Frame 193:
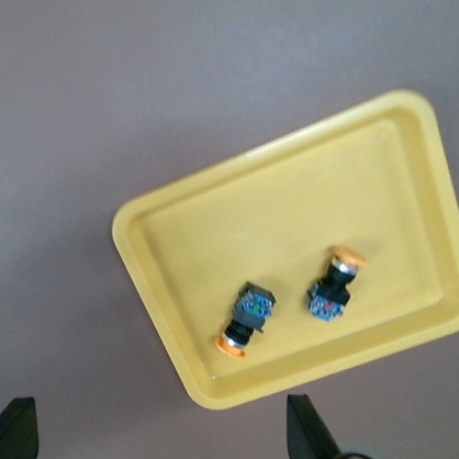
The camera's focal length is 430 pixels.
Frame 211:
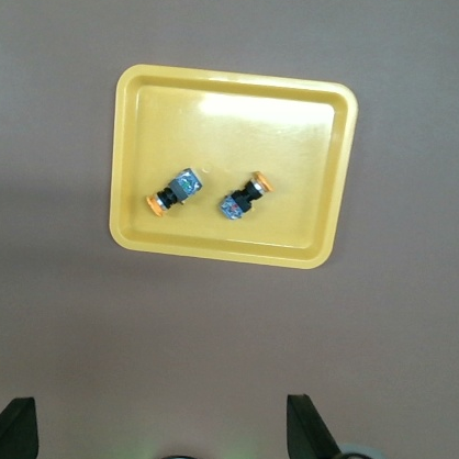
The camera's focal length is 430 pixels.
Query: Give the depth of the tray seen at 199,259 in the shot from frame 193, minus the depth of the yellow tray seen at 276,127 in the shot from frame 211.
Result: -14 cm
